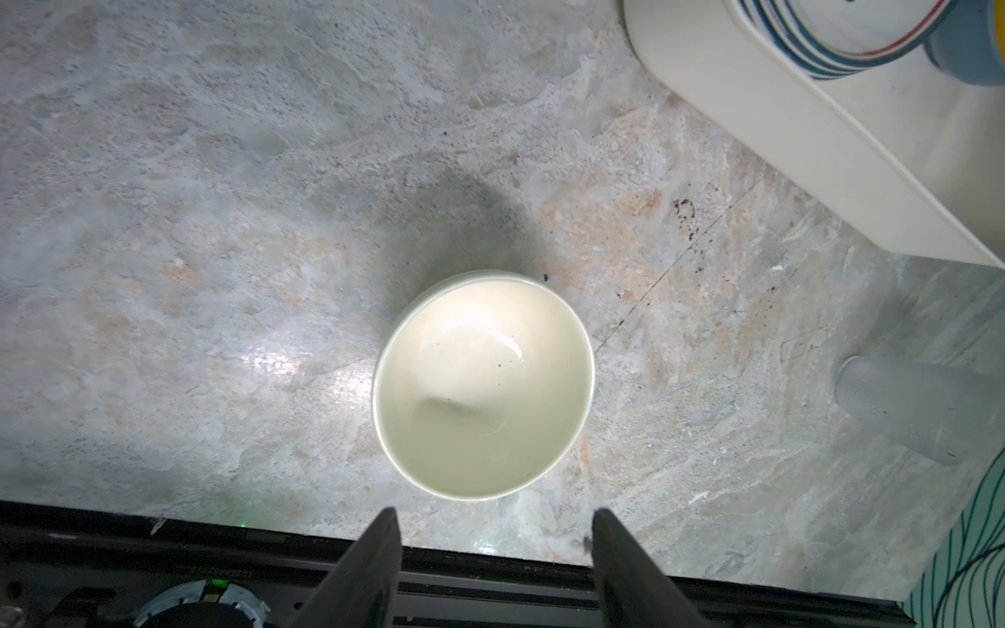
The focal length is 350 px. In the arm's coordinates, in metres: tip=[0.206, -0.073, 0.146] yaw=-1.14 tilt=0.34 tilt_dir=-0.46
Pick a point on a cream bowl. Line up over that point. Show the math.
Cream bowl: at (483, 378)
Going straight down, the gripper lands at: (432, 350)
Offset right in the picture ~ 0.032 m
Offset up in the picture ~ -0.020 m
Picture right, in the arm's axes = (cos(yaw), sin(yaw)) = (cos(-1.14), sin(-1.14)) = (0.418, -0.909)
Picture up, in the arm's axes = (-sin(yaw), cos(yaw)) = (0.909, 0.418)
Move = offset right * picture right + offset up * picture up = 0.032 * (0.418, -0.909) + (-0.020) * (0.909, 0.418) = (-0.005, -0.037) m
Target = tip + move = (0.206, -0.073) + (-0.005, -0.037) = (0.201, -0.110) m
Distance to move = sqrt((-0.005)**2 + (-0.037)**2) = 0.037 m
Already lined up (within 0.02 m)? 0.037 >= 0.02, so no
